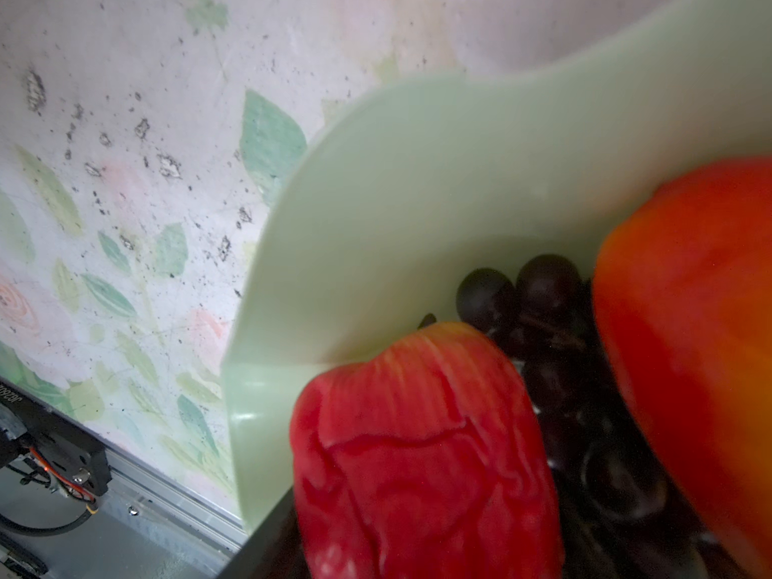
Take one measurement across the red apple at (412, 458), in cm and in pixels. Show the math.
True size ≈ 5.1 cm
Opposite edges: (293, 469), (543, 447)
Size in the image = √((543 − 293)² + (469 − 447)²) = 251 px
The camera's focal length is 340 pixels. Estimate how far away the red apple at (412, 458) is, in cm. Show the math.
Distance from the camera = focal length × true size / size in the image = 340 × 5.1 / 251 = 6.9 cm
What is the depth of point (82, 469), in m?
0.287
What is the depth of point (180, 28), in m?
0.116
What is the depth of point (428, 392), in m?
0.069
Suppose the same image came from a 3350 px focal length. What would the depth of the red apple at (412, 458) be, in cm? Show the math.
Distance from the camera = focal length × true size / size in the image = 3350 × 5.1 / 251 = 68.1 cm
